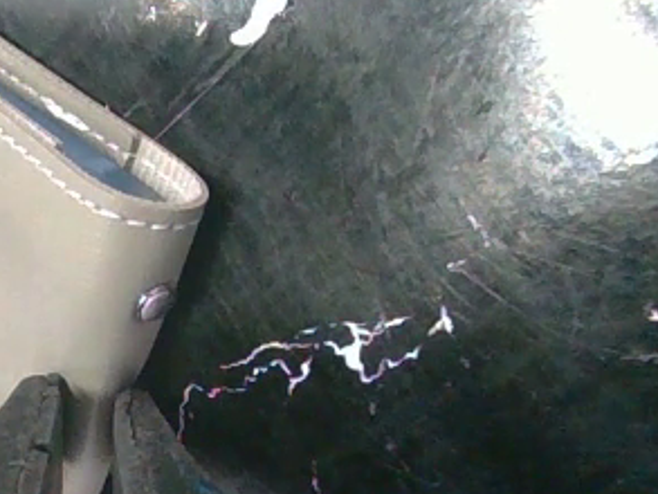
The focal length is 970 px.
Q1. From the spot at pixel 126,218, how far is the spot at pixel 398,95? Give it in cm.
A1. Around 3.7 cm, point to point.

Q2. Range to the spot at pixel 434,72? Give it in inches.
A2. Depth: 4.6 in.

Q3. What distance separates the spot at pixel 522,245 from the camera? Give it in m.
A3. 0.117 m or so.

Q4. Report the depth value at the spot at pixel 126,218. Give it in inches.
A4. It's roughly 4.9 in from the lens.

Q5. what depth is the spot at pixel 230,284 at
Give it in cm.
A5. The spot at pixel 230,284 sits about 13.7 cm away.

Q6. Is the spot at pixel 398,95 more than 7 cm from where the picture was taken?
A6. yep

